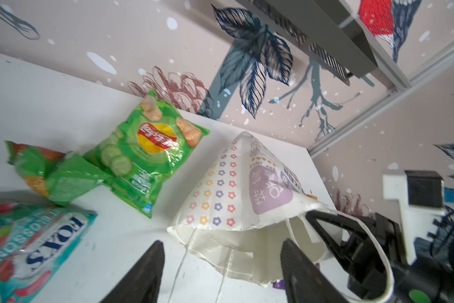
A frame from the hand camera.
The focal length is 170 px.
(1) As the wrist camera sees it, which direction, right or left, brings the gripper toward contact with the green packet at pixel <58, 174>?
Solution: left
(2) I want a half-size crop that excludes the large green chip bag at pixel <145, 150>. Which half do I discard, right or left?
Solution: left
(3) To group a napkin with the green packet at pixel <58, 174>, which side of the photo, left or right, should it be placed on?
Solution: left
